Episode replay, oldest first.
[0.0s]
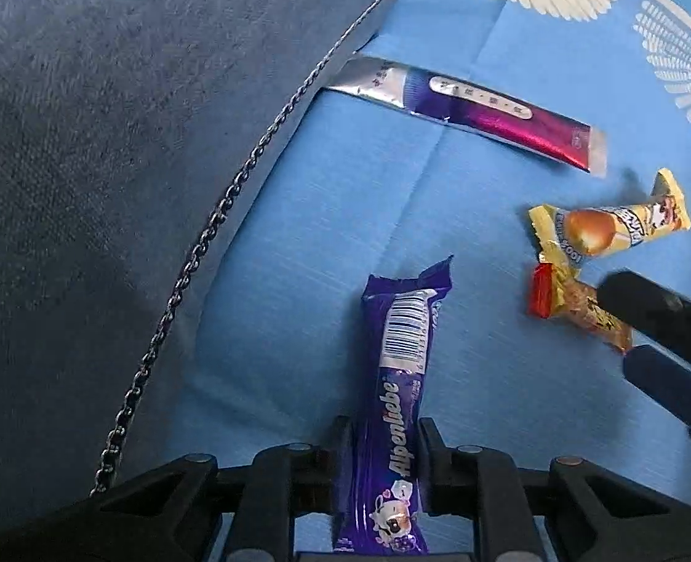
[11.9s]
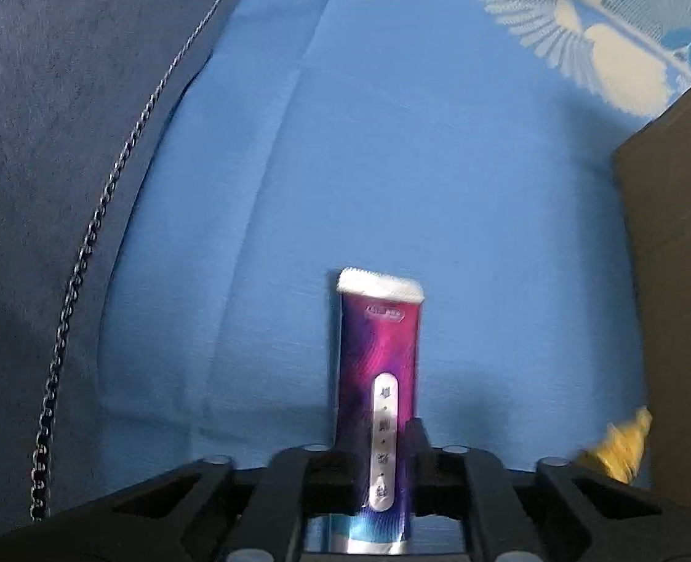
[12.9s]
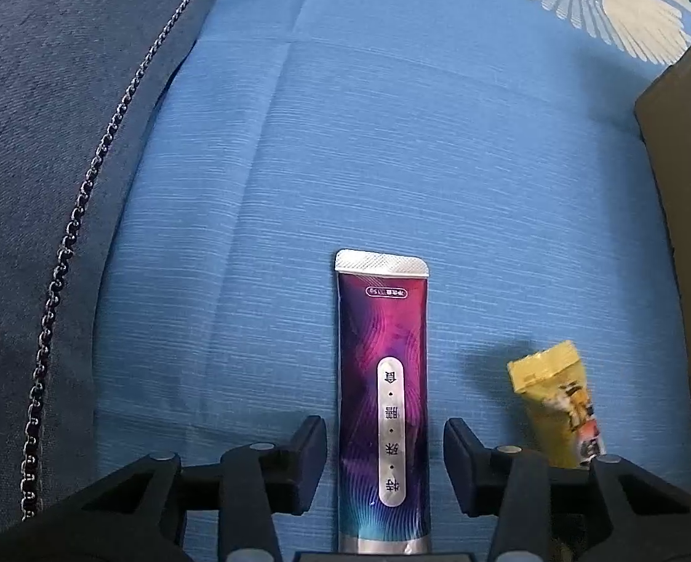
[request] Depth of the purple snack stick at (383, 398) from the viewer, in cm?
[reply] 17.2 centimetres
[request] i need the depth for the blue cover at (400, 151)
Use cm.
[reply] 23.5 centimetres
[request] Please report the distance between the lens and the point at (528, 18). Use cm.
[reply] 31.0 centimetres
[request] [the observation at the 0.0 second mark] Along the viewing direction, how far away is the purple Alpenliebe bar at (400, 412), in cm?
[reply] 14.0 centimetres
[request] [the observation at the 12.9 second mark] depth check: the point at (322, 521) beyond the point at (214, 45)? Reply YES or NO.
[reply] NO
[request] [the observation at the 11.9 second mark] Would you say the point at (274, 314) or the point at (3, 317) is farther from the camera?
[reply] The point at (274, 314)
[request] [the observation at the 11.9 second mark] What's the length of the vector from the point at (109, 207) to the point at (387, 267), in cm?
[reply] 13.8 centimetres
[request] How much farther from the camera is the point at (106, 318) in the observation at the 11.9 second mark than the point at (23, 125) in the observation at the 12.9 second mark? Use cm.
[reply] 8.2 centimetres
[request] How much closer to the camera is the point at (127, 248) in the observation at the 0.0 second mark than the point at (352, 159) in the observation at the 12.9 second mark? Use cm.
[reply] 13.3 centimetres
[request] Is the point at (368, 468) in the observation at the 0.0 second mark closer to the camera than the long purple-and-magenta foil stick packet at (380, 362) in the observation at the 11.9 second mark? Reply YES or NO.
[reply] YES
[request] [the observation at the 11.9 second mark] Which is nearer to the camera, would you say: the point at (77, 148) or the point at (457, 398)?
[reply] The point at (77, 148)
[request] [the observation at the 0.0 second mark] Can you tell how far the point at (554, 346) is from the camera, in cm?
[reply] 20.2 centimetres
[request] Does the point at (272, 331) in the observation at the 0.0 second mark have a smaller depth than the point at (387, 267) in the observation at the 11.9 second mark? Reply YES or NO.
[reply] YES
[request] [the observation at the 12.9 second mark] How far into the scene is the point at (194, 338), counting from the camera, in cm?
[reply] 18.6 centimetres
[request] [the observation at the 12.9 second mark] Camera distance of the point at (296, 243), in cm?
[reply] 20.7 centimetres
